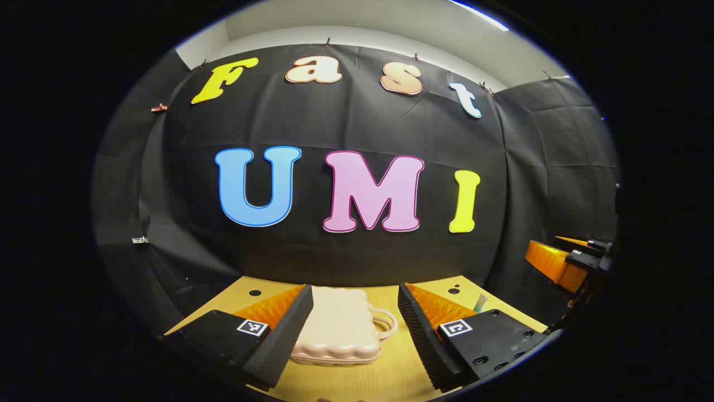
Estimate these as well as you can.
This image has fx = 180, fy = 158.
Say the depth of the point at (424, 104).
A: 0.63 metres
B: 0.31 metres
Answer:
A
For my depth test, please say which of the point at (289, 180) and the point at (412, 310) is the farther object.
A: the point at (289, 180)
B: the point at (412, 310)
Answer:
A
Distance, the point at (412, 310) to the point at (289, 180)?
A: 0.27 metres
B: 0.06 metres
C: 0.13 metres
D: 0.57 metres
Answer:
D
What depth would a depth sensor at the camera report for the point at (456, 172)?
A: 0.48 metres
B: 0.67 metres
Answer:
B
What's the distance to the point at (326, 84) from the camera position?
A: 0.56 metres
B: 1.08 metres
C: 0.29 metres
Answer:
A
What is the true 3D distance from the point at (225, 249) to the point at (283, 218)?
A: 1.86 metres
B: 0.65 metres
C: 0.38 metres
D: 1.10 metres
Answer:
C
